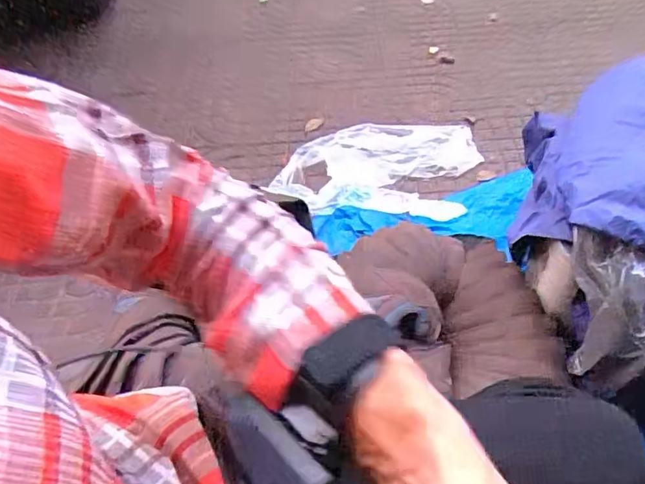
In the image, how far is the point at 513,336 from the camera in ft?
2.26

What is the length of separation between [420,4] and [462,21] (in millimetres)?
159

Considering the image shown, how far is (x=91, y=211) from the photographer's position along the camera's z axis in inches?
8.97

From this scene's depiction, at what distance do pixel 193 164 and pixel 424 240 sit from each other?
0.52m

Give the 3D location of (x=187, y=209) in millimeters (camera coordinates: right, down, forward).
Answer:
(-69, -17, 274)

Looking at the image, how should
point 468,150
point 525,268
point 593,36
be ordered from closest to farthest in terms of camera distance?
point 525,268
point 468,150
point 593,36

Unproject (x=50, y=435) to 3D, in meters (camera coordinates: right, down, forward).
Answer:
(-0.090, 0.064, 0.183)

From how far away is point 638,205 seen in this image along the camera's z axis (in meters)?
0.57

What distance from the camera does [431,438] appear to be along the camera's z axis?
19.8cm

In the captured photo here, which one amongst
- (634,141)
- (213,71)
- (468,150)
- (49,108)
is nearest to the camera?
(49,108)

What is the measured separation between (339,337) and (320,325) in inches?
0.42

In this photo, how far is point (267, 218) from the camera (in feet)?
0.91

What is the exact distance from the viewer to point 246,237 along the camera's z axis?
0.27 metres

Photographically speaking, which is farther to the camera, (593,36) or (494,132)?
(593,36)

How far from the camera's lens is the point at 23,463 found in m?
0.17

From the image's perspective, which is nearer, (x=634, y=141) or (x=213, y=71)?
(x=634, y=141)

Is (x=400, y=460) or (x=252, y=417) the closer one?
(x=400, y=460)

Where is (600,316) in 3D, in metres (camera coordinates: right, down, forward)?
(0.340, 0.092, 0.590)

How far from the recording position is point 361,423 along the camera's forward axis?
0.22 m

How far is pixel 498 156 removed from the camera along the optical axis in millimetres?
1181

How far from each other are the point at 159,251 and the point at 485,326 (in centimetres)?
53.4

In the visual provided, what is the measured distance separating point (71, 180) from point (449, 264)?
61.3 cm

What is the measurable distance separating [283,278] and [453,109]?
1206mm
